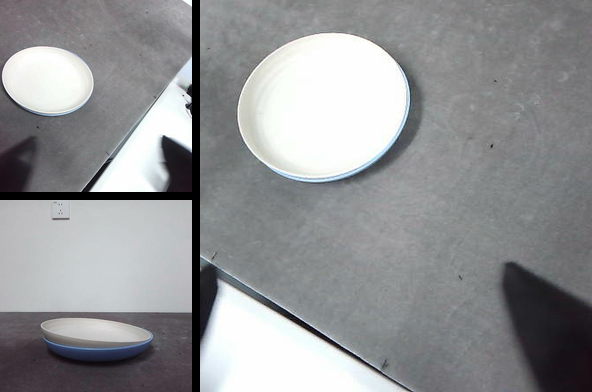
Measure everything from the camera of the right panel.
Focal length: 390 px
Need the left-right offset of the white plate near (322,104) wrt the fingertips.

left: 4.6 centimetres

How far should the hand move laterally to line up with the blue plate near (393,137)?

right: 3.7 centimetres

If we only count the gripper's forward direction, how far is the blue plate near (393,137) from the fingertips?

32.5 centimetres

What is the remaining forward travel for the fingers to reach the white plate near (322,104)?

38.5 centimetres

